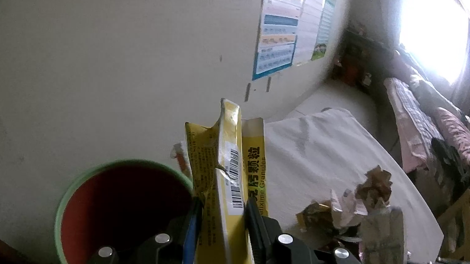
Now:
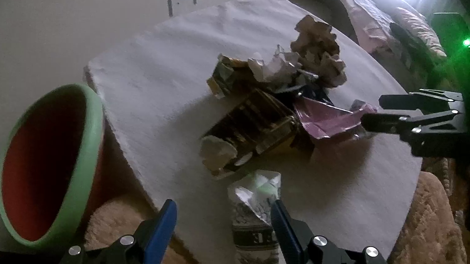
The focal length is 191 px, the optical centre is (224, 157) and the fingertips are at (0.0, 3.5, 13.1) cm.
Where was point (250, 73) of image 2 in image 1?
[329, 218]
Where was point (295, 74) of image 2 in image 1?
[359, 222]
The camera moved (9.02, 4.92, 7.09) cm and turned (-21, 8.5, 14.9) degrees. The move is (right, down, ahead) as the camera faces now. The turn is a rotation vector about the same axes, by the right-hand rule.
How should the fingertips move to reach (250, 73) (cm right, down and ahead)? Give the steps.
In image 1: (329, 218)
Lens distortion: too large to triangulate
Depth ≈ 18.8 cm
Right of the camera ≈ 2.8 cm
Down from the camera ≈ -9.0 cm
From the fingertips = (right, down, depth) − fingertips = (2.8, -9.0, 18.8) − (0.0, 3.5, 13.1) = (2.8, -12.5, 5.7) cm
Between the fingers? no
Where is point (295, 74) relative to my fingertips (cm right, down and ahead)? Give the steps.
In image 1: (359, 222)
Lens distortion: too large to triangulate
Depth ≈ 17.1 cm
Right of the camera ≈ 7.2 cm
Down from the camera ≈ -8.5 cm
From the fingertips = (right, down, depth) − fingertips = (7.2, -8.5, 17.1) − (0.0, 3.5, 13.1) = (7.2, -12.0, 4.0) cm
Between the fingers? no
